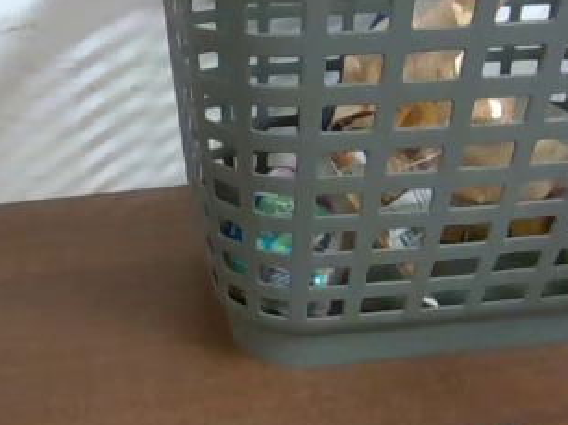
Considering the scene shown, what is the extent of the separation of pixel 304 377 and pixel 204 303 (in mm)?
102

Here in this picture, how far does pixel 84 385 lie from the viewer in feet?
1.142

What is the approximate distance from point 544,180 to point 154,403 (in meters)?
0.245

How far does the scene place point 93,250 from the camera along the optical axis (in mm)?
498

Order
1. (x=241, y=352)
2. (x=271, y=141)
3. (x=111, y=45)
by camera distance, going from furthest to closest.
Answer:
(x=111, y=45)
(x=241, y=352)
(x=271, y=141)

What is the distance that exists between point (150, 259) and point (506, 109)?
285mm

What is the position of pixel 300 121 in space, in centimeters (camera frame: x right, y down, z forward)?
(0.6, -4.2, 28.6)

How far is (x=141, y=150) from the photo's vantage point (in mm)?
601

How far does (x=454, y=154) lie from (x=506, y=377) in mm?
155

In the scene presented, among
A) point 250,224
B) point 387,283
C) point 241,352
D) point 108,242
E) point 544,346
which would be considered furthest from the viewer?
point 108,242

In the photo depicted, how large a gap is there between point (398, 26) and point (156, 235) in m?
0.318

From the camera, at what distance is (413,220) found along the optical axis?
1.080 feet

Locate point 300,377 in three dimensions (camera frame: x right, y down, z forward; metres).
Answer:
(0.009, 0.102, 0.371)

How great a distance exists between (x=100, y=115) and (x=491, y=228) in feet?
1.249

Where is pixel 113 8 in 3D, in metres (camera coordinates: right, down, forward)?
(-0.154, -0.185, 0.536)

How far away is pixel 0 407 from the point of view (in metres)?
0.326

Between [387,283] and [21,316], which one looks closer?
[387,283]

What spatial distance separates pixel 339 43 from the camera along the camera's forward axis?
0.270 meters

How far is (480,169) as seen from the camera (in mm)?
319

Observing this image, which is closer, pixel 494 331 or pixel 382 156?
pixel 382 156

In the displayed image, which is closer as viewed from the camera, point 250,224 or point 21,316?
point 250,224

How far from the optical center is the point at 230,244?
33.8 centimetres

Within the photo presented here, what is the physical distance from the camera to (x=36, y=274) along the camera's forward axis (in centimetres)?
45.9
